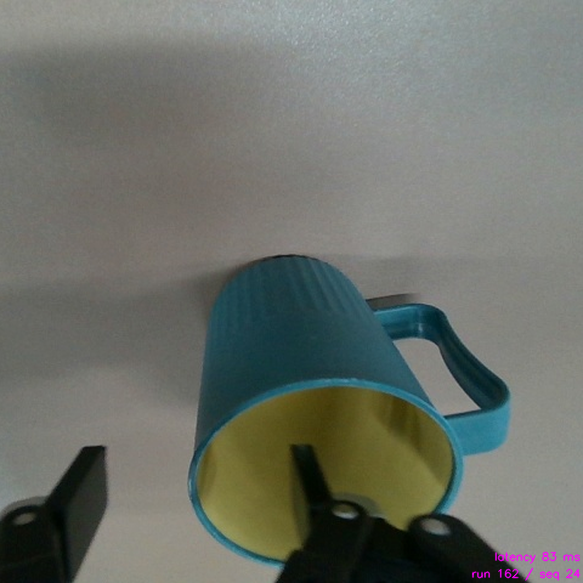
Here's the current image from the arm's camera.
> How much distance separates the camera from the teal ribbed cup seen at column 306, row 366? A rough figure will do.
131 mm
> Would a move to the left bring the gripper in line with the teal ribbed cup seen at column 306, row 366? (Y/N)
N
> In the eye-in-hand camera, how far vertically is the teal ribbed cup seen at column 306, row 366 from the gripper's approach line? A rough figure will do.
Up 43 mm
